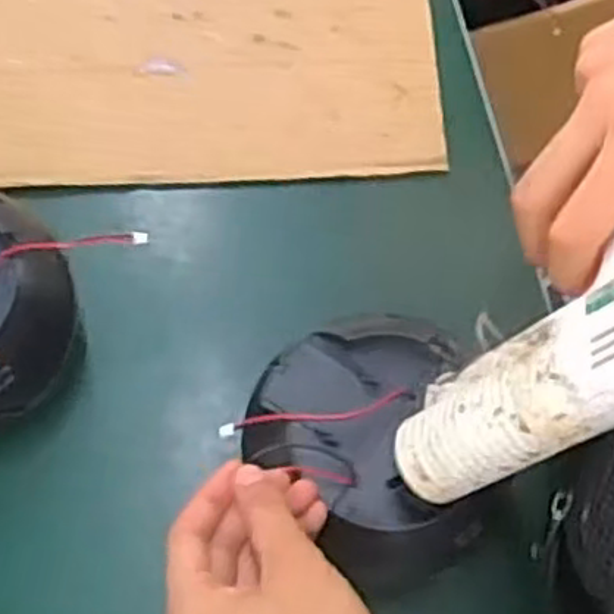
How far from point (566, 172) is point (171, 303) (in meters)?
0.272

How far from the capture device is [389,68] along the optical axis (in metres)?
0.607

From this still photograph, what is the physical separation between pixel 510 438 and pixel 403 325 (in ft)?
0.408

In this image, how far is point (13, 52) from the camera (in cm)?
59.8

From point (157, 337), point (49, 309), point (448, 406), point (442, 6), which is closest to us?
point (448, 406)

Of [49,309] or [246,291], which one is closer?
[49,309]

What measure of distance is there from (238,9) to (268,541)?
367 millimetres

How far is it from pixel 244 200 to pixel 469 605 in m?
0.263

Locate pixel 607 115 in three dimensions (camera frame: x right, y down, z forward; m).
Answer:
(0.107, -0.068, 0.351)

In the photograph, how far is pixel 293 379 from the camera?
0.472 metres

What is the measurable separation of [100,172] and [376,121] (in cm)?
17.0

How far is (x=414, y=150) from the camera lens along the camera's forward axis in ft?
1.935

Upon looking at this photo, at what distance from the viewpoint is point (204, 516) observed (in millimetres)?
414

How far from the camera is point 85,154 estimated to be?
1.890 feet

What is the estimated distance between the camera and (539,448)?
360mm

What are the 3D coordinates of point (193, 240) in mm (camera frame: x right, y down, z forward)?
(-68, -40, 575)

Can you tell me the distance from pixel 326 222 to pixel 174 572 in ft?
0.846

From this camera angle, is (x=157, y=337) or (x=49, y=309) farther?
(x=157, y=337)

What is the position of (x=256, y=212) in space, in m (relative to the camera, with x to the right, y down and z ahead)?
(-0.030, -0.057, 0.580)

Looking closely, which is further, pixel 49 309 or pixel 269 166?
pixel 269 166

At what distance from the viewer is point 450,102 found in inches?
23.71

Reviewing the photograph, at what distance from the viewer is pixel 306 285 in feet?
1.901

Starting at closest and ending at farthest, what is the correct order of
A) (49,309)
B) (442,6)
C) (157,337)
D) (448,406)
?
(448,406), (49,309), (157,337), (442,6)
